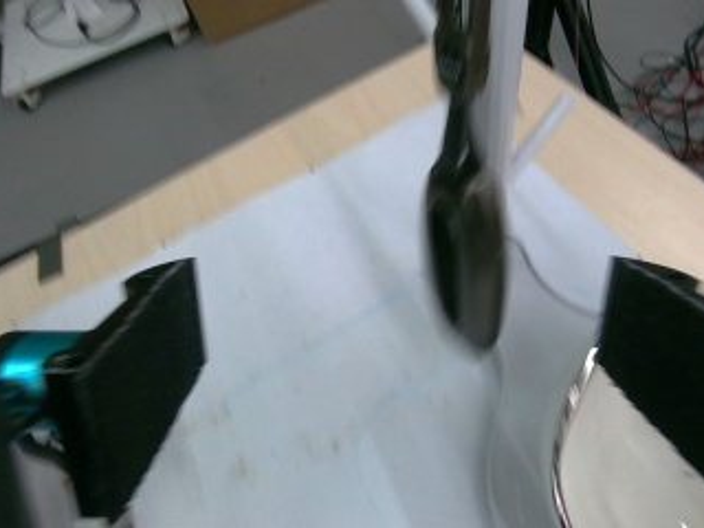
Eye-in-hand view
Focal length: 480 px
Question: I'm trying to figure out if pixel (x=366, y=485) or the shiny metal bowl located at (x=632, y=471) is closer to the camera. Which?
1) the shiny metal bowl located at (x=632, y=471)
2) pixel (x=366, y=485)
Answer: 1

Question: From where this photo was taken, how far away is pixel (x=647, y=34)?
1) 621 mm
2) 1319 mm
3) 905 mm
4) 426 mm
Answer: 2

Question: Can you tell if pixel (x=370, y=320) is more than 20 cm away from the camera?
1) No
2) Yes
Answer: 2

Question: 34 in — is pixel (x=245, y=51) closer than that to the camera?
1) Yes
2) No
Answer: 2

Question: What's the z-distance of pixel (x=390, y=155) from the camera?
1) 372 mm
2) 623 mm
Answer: 1

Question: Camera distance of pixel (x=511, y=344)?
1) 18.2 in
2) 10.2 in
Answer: 2

